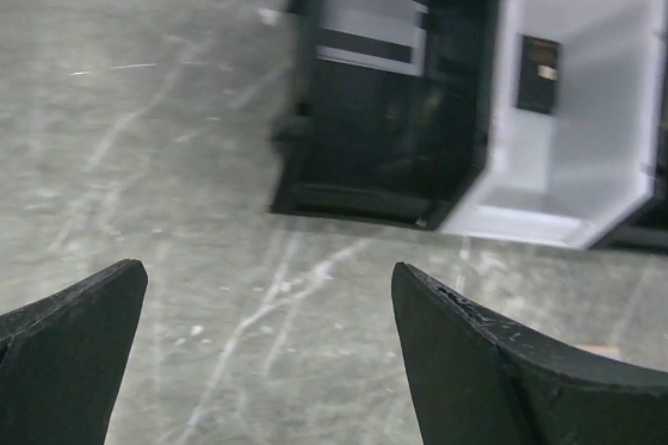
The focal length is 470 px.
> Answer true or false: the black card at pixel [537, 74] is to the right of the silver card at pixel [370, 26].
true
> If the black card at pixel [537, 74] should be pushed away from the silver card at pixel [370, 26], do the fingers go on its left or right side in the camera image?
left
